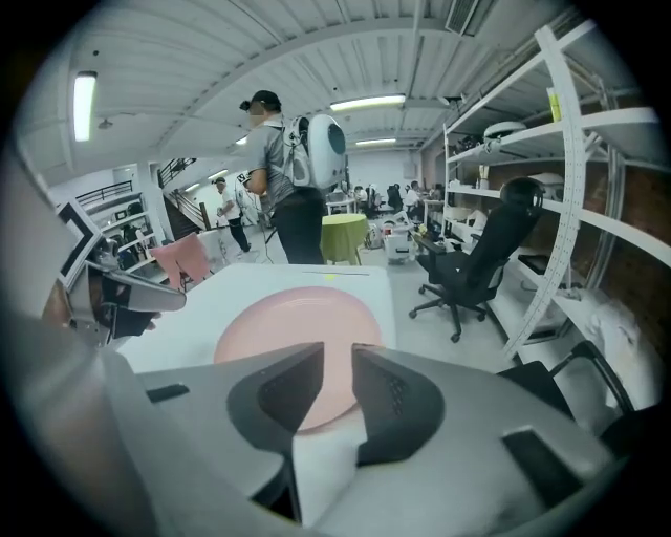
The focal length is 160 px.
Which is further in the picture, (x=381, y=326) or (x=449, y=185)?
(x=449, y=185)

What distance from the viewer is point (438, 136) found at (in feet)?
10.385

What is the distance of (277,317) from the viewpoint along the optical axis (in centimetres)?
29.1

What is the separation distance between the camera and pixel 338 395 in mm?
160

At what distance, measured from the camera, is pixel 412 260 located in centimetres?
214.6

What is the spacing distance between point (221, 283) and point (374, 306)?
48.1 centimetres

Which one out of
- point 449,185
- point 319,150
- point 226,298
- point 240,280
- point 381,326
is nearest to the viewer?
point 381,326

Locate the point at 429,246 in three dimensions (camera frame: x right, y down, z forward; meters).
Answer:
(0.627, -0.121, 0.961)

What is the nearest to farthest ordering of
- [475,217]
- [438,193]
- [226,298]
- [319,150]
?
[226,298], [319,150], [475,217], [438,193]

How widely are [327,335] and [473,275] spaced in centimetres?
98.9

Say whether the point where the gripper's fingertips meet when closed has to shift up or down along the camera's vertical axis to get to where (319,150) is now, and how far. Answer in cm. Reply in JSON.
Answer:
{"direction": "up", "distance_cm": 63.5}

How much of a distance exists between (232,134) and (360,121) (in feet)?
10.695

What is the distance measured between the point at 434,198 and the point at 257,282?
4347 mm

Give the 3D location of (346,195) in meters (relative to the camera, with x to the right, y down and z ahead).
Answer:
(0.302, -1.908, 4.117)

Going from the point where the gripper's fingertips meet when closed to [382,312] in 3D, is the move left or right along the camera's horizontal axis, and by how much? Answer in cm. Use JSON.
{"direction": "right", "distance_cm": 9.5}

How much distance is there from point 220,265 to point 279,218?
2779mm

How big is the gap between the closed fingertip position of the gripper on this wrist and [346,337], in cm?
15.1

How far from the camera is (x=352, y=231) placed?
1.517 m

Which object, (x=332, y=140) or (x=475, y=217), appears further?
(x=475, y=217)

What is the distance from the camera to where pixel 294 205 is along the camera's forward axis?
0.885 meters

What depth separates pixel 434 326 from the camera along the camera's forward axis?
112.1 centimetres

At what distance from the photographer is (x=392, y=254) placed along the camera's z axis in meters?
2.024

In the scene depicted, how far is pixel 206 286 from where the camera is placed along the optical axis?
0.442 m

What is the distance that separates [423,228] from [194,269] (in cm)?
329.2

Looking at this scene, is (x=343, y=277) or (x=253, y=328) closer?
(x=253, y=328)

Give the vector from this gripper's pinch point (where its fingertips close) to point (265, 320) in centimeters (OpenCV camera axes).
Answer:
(-12.7, 5.4, 17.4)

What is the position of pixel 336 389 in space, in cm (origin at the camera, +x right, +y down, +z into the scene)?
(0.1, 15.6, 16.7)
